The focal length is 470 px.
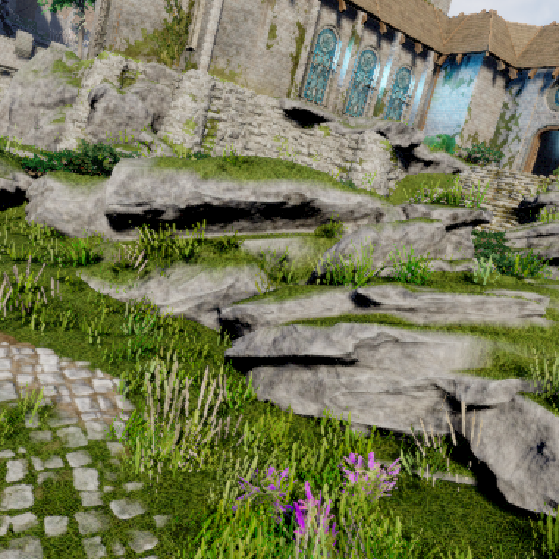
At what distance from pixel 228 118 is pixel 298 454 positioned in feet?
58.4

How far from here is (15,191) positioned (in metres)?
13.1

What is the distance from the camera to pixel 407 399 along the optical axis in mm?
6880

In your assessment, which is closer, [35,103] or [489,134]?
[35,103]

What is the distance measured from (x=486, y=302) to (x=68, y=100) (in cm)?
2317

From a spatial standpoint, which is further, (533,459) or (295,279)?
(295,279)

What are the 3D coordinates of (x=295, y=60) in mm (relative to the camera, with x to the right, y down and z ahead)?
(789, -10936, 22559)

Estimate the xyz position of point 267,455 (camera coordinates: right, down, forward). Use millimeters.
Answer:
(-156, 2178, 6095)

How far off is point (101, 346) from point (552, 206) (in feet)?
53.8

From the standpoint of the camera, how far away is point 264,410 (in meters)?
7.54

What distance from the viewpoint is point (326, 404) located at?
7.22 metres

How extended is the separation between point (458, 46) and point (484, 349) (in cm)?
2612

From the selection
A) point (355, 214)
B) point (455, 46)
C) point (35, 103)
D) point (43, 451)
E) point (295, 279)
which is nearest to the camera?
point (43, 451)

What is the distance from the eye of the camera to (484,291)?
7.54 m

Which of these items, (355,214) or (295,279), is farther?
(355,214)

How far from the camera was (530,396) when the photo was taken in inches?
233

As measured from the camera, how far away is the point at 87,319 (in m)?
9.01

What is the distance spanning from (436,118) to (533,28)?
8073 mm

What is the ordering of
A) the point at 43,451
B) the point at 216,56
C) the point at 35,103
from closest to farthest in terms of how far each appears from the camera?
1. the point at 43,451
2. the point at 216,56
3. the point at 35,103

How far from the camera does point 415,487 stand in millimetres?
6224

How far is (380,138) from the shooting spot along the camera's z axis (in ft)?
66.9

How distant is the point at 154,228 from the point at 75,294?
9.71 feet

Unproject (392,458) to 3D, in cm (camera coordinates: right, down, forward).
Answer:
(155, 244, 676)
